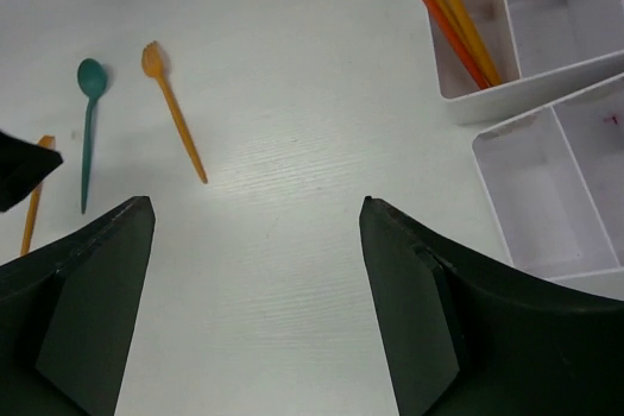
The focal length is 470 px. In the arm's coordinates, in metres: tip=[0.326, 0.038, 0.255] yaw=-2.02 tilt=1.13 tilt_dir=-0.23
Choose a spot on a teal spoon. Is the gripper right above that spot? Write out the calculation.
Teal spoon: pixel (93, 77)
Spot straight below the gripper: (393, 232)
Error right in the image ≈ -0.317 m
Error up in the image ≈ 0.176 m
Image right, in the arm's axes = (cos(yaw), sin(yaw)) = (cos(-2.02), sin(-2.02)) = (-0.434, -0.901)
Image up, in the arm's axes = (-sin(yaw), cos(yaw)) = (0.901, -0.434)
Move = error right · image right + error up · image up = -0.317 · (-0.434, -0.901) + 0.176 · (0.901, -0.434) = (0.296, 0.209) m
Target = tip + move = (0.326, 0.038) + (0.296, 0.209) = (0.622, 0.247) m
Distance to move = √(0.296² + 0.209²) = 0.362 m
Lined up (within 0.02 m)? 0.362 ≥ 0.02, so no
